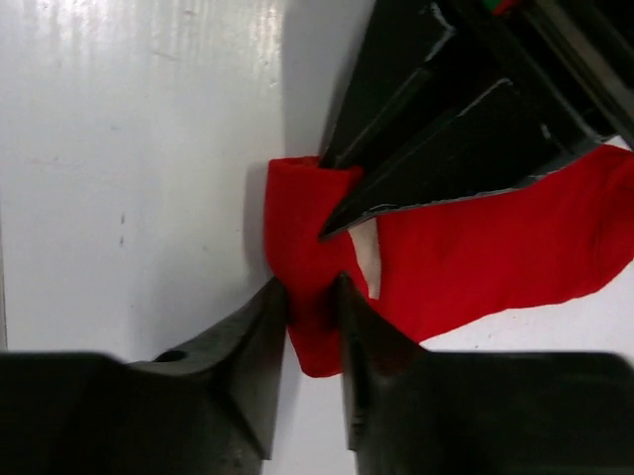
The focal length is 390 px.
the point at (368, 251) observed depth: 16.2 cm
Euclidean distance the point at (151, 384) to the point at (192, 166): 9.9 cm
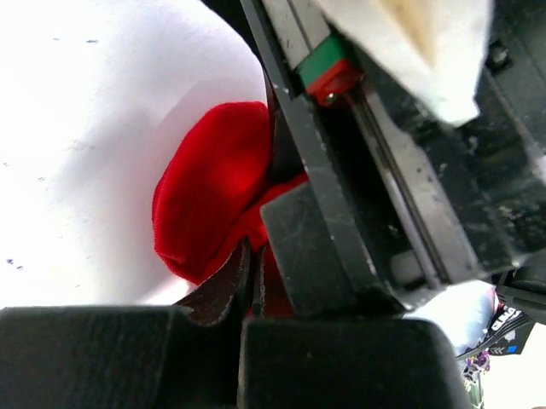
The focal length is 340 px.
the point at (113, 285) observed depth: 13.2 cm
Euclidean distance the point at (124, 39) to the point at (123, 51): 0.4 cm
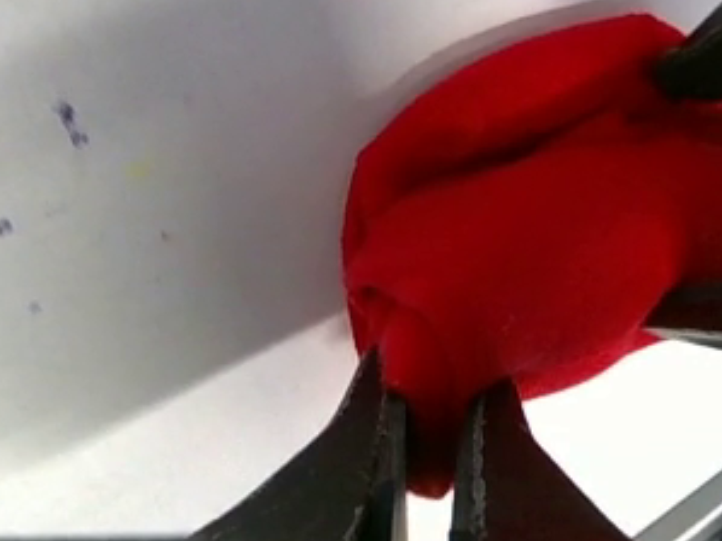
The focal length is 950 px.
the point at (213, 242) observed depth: 14.5 cm
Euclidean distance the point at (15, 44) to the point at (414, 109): 5.7 cm
